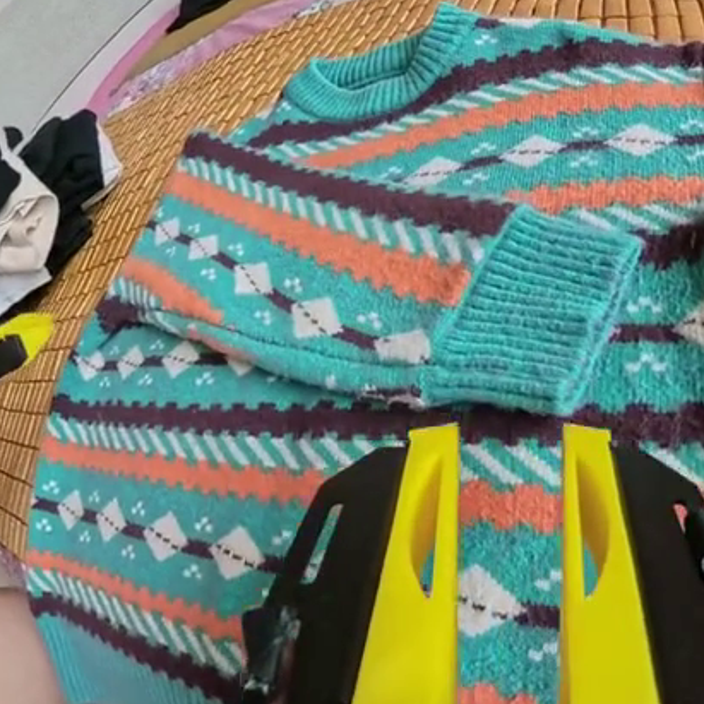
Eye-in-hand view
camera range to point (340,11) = 61.1 cm
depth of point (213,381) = 31.4 cm
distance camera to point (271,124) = 45.5 cm
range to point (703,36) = 27.6 cm
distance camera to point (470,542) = 18.3 cm
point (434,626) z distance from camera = 6.6 cm
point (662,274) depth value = 19.3 cm
